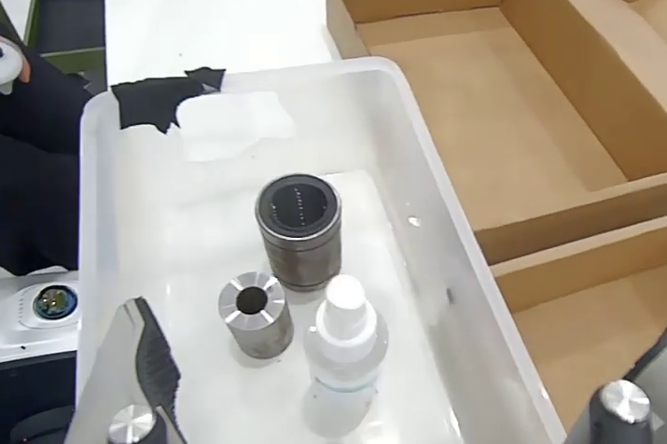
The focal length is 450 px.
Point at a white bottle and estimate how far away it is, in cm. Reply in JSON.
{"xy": [349, 334], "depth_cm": 18.1}
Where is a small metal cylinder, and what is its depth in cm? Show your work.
Pixel: (298, 211)
Edges: (298, 174), (298, 290)
Span in pixels = 290 - 174 = 116 px
True span: about 7.7 cm
Depth = focal length * true span / span in pixels = 450 * 7.7 / 116 = 29.9 cm
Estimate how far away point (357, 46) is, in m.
0.37
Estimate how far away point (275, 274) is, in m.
0.31
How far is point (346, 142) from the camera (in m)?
0.35
